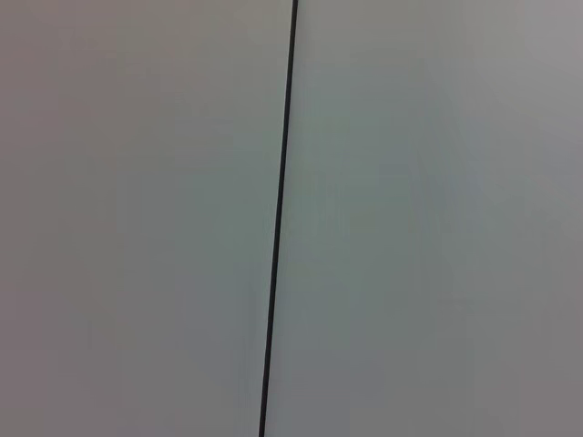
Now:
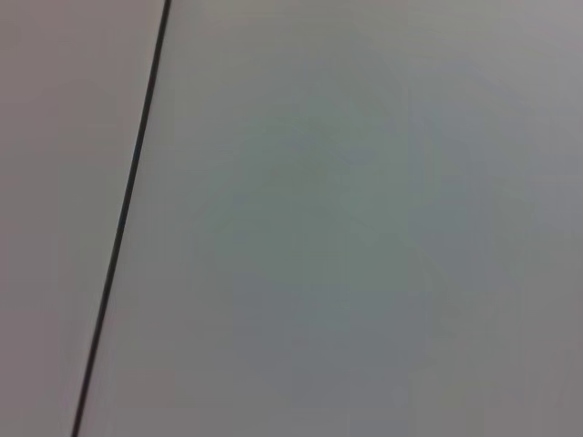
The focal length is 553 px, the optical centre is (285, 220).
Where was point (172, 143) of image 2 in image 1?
[312, 135]
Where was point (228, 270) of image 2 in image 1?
[373, 234]
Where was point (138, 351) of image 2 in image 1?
[308, 308]
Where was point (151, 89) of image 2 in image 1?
[289, 95]
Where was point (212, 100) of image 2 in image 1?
[339, 97]
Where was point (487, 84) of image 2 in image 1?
[576, 53]
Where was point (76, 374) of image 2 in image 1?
[260, 330]
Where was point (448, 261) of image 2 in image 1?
[572, 207]
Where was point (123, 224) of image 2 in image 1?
[281, 204]
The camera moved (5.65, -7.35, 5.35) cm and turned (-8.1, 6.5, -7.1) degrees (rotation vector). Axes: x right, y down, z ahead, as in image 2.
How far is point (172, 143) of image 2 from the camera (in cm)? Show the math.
In image 1: (312, 135)
Lens distortion: small
With the camera's turn undone = (312, 135) rotated by (8.1, -6.5, 7.1) degrees = (265, 53)
Shift in x = 265 - 172 = 93 px
Pixels from centre = 265 - 285 = -20 px
Depth = (focal length * move right - pixels from centre * move ahead) / shift = (553 * 5.65 - (-20) * 5.35) / 93 = (3124.45 - (-107)) / 93 = 3231.45 / 93 = 34.7 cm
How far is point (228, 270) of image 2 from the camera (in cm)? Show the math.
In image 1: (373, 234)
Lens distortion: small
With the camera's turn undone = (373, 234) rotated by (8.1, -6.5, 7.1) degrees = (312, 163)
Shift in y = 163 - 270 = -107 px
Pixels from centre = 163 - 220 = -57 px
Depth = (focal length * move down - pixels from centre * move ahead) / shift = (553 * (-7.35) - (-57) * 5.35) / (-107) = (-4064.55 - (-304.95)) / (-107) = -3759.6 / (-107) = 35.1 cm
